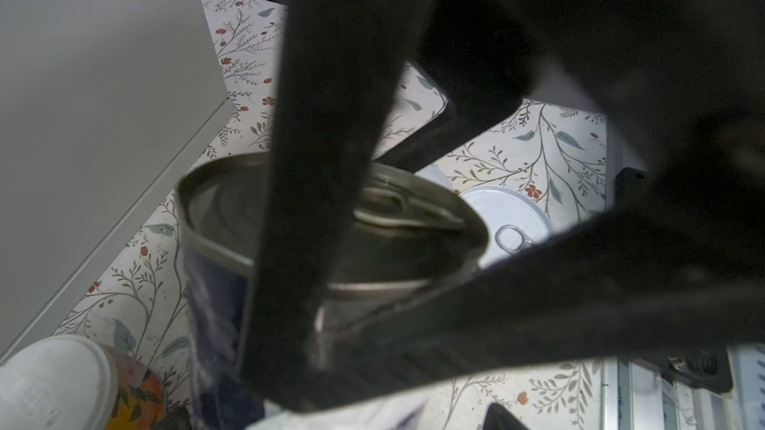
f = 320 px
the plain white lid located at (41, 409) approach-axis distance ahead of gripper: 5 centimeters
the plain white lid located at (41, 409) side relative to gripper (left/right): left
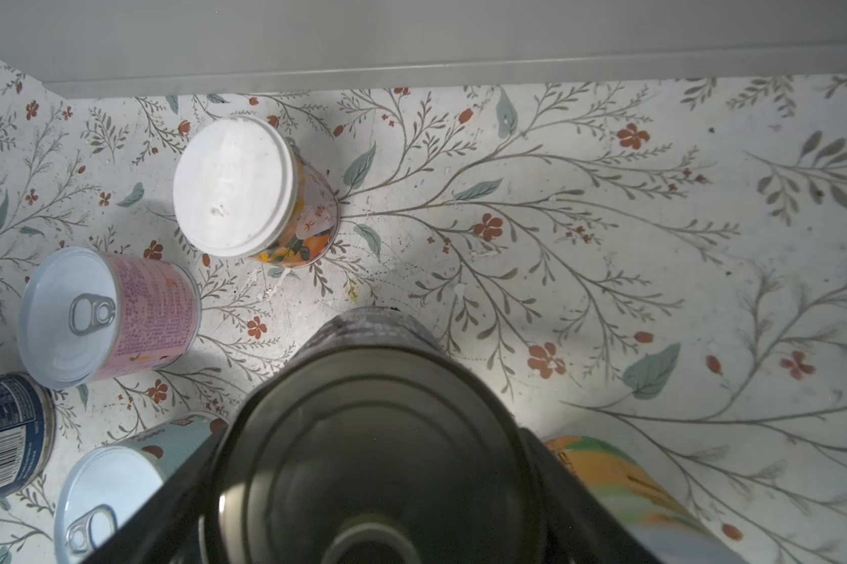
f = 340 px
the plain white lid located at (235, 190) approach-axis distance ahead of gripper: 9 centimeters
the pink can located at (111, 310) side relative to gripper (left/right): left
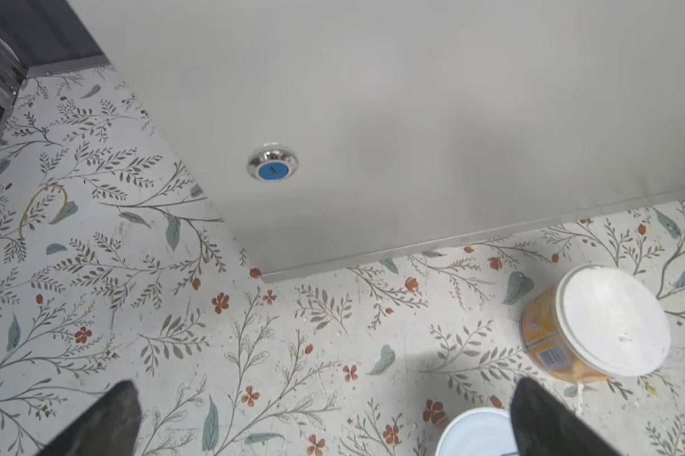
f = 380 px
the plain white lid located at (610, 314) approach-axis distance ahead of gripper: 12 centimeters
the plain white lid located at (610, 314) side relative to gripper (left/right): right
